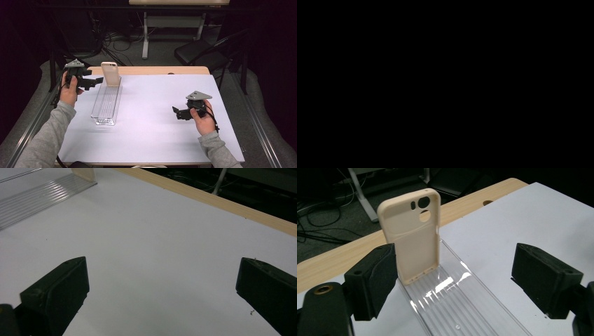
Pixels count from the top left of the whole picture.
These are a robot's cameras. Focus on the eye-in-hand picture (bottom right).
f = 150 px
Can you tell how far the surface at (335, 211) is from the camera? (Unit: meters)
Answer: 1.36 meters.
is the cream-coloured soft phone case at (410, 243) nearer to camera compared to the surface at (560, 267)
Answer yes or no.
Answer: No.
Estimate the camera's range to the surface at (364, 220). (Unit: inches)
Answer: 52 inches from the camera.
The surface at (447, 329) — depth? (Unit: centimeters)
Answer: The depth is 25 centimeters.
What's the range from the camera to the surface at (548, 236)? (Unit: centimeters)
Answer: The depth is 40 centimeters.
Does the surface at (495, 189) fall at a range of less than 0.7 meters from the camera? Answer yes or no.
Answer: Yes.
